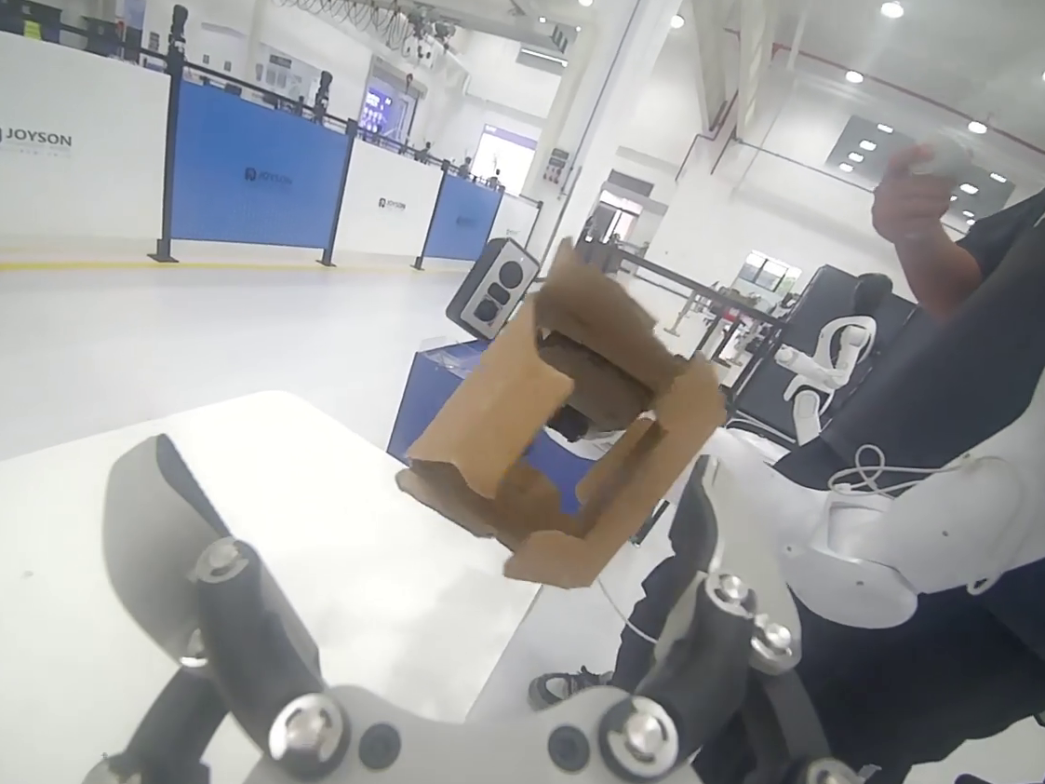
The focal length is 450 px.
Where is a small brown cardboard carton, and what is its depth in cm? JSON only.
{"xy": [580, 345], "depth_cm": 14.3}
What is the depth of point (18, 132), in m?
2.045
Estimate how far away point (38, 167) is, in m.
2.198
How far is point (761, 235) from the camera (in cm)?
635.1
